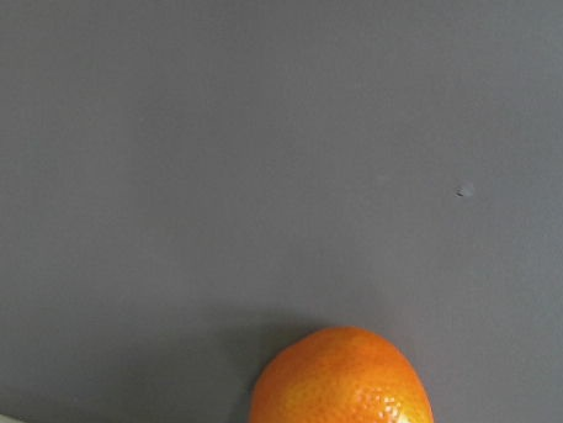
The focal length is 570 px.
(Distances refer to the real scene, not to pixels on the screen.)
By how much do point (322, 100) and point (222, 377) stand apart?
4.99 inches

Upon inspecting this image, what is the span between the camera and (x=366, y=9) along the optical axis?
23.0 centimetres

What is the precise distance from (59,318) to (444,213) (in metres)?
0.17

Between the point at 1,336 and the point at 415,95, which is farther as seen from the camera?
the point at 1,336

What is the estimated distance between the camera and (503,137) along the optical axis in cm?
23.2

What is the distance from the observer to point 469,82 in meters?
0.23

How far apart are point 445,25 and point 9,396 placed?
0.25m

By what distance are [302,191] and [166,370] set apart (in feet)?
0.32

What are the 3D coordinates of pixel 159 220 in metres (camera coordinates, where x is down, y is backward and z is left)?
(0.004, -0.246, 0.052)

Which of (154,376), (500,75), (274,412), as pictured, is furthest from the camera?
(154,376)

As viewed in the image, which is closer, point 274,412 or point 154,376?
point 274,412

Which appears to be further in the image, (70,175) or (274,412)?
(70,175)

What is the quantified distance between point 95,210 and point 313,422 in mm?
127

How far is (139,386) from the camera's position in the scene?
10.00 inches

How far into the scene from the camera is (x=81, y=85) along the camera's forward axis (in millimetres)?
242

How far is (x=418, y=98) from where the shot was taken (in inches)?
9.15

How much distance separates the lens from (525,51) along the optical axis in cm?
22.7

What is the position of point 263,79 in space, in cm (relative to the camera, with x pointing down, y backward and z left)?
(-5.5, -23.6, 0.8)

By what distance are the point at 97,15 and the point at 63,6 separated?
15 millimetres

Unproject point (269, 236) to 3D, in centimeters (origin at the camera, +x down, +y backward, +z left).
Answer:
(1.0, -24.3, 0.5)

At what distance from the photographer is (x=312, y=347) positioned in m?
0.22

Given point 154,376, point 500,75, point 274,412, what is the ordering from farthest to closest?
point 154,376, point 500,75, point 274,412

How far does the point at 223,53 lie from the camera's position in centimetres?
23.6
